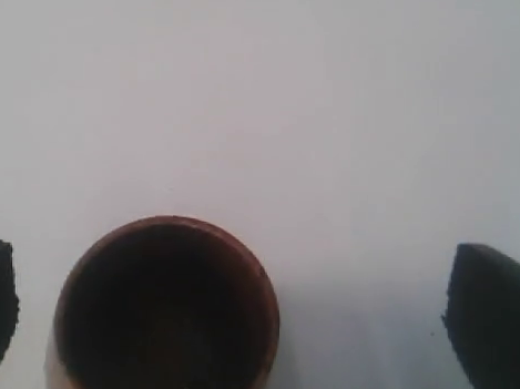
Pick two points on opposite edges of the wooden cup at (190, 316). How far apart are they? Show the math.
Actual size ≈ 6.7 cm
Opposite edges: (54, 316), (278, 316)
Size in the image = 278 - 54 = 224 px
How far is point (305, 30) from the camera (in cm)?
39.7
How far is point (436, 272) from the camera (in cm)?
28.2
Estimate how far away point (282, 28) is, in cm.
39.5
